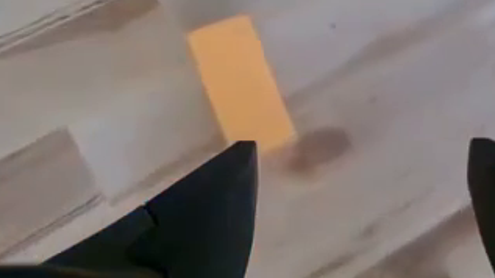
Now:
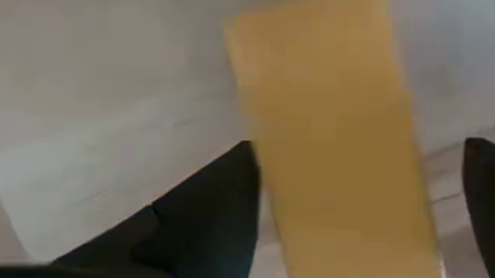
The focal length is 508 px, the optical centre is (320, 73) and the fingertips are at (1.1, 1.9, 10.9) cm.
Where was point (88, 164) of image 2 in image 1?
[119, 120]
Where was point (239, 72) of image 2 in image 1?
[196, 56]
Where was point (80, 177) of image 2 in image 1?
[116, 127]
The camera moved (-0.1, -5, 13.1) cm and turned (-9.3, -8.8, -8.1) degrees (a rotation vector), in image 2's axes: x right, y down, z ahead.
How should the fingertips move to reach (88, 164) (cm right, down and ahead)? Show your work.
In image 1: (119, 120)
Lens distortion: small
Corrected for the turn = (119, 120) rotated by (9.3, 8.8, 8.1) degrees = (206, 15)
Disparity in y = 15 - 164 = -149 px
Pixels from centre = 15 - 73 = -58 px
Depth = (focal length · move down - pixels from centre · move ahead) / disparity = (508 · (-5) - (-58) · 13.1) / (-149) = (-2540 - (-759.8)) / (-149) = -1780.2 / (-149) = 11.9 cm
Right of the camera = (x - centre x) · depth / focal length = (88 - 320) · 11.9 / 508 = -5.4 cm
Down from the camera = (y - centre y) · depth / focal length = (164 - 73) · 11.9 / 508 = 2.1 cm
From the fingertips = (right, down, depth) - fingertips = (-5.4, 2.1, 11.9) - (1.1, 1.9, 10.9) = (-6.5, 0.2, 1.0) cm
Is that point where the fingertips would close? no
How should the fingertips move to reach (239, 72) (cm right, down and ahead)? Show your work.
In image 1: (196, 56)
Lens distortion: small
Corrected for the turn = (196, 56) rotated by (9.3, 8.8, 8.1) degrees = (284, -38)
Disparity in y = -38 - 72 = -110 px
Pixels from centre = -38 - 73 = -111 px
Depth = (focal length · move down - pixels from centre · move ahead) / disparity = (508 · (-5) - (-111) · 13.1) / (-110) = (-2540 - (-1454.1)) / (-110) = -1085.9 / (-110) = 9.9 cm
Right of the camera = (x - centre x) · depth / focal length = (239 - 320) · 9.9 / 508 = -1.6 cm
Down from the camera = (y - centre y) · depth / focal length = (72 - 73) · 9.9 / 508 = 0.0 cm
From the fingertips = (right, down, depth) - fingertips = (-1.6, 0.0, 9.9) - (1.1, 1.9, 10.9) = (-2.7, -1.9, -1.0) cm
Is that point where the fingertips would close? no
